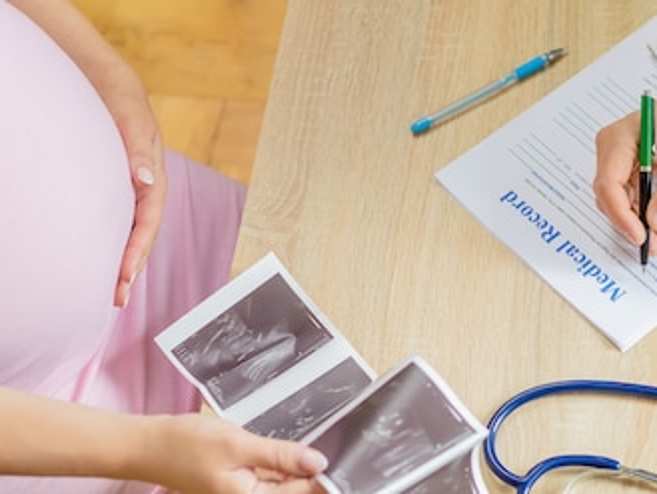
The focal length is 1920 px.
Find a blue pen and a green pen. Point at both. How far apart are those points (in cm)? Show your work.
Blue pen: pixel (488, 91), depth ≈ 149.3 cm
Green pen: pixel (646, 169), depth ≈ 142.0 cm
Gap across the image ≈ 13.0 cm
Depth gap = 149.3 - 142.0 = 7.3 cm
Total distance = sqrt(gap across the image^2 + depth gap^2) = sqrt(13.0^2 + 7.3^2) = 14.9 cm
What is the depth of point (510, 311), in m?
1.404
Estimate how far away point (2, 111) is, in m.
1.368
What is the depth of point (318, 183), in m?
1.466
